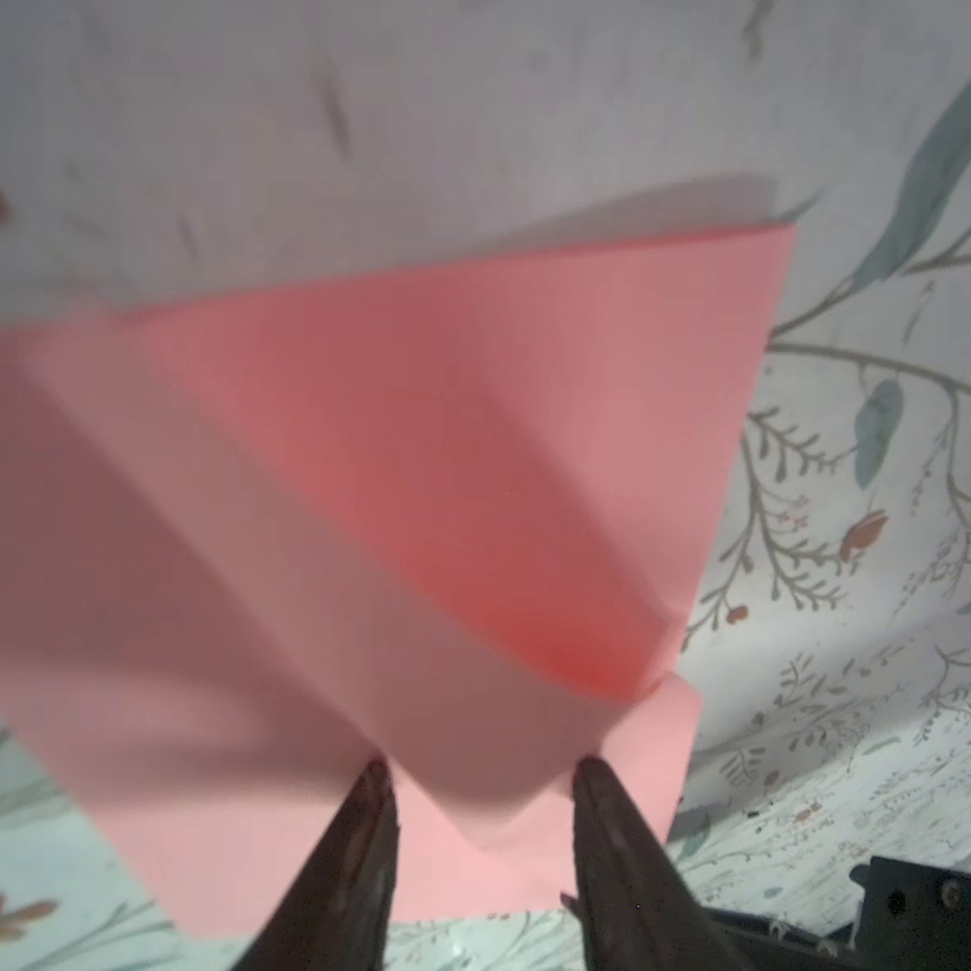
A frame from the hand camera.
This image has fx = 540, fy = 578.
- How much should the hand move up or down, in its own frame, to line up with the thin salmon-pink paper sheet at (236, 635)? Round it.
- It's 0.04m up.
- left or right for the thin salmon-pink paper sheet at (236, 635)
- Left, judging by the image.
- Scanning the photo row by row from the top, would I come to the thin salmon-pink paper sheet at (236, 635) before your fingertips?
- Yes.
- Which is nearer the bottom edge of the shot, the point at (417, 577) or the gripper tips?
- The gripper tips are nearer the bottom of the shot than the point at (417, 577).
